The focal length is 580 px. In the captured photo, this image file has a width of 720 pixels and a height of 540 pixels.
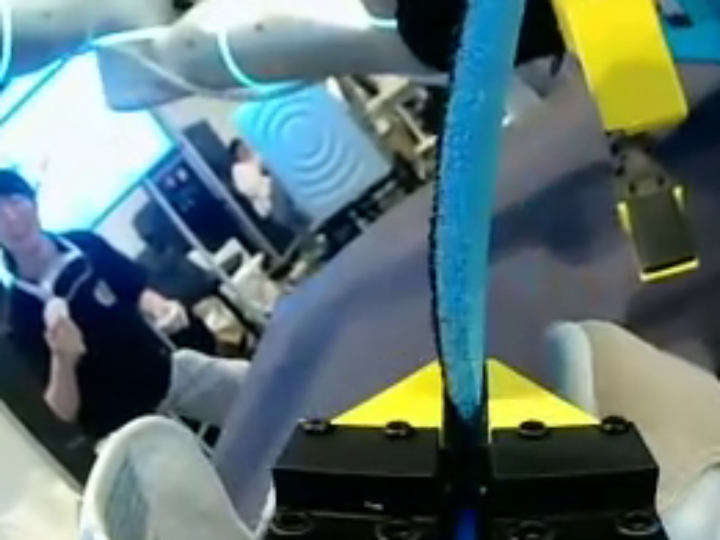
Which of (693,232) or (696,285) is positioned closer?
(696,285)

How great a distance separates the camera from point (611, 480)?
0.246 feet

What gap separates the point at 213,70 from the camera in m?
0.513

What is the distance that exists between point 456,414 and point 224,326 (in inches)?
161.43

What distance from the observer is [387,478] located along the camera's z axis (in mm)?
81

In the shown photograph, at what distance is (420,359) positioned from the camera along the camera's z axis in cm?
44.4

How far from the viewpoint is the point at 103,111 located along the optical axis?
6.357 feet

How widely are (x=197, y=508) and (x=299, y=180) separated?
10.823 ft

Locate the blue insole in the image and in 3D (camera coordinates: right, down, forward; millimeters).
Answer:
(486, 53), at (18, -31, 77)

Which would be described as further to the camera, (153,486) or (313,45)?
(313,45)

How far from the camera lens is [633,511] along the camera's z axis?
0.240 feet

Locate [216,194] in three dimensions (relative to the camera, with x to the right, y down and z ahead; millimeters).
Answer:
(-1214, -595, 4769)

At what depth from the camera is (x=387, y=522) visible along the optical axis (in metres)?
0.079

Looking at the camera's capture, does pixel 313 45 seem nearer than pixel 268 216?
Yes

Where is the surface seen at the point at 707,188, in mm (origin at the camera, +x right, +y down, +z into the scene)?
(221, -45, 321)

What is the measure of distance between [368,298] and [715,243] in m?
0.426

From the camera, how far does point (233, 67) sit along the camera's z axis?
0.494 metres

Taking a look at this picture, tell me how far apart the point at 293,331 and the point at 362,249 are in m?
0.170
